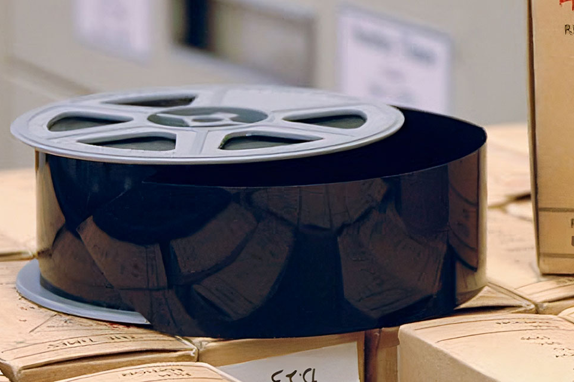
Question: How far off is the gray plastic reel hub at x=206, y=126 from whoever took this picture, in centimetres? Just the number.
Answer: 45.6

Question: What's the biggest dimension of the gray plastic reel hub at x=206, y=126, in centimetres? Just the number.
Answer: 9.2

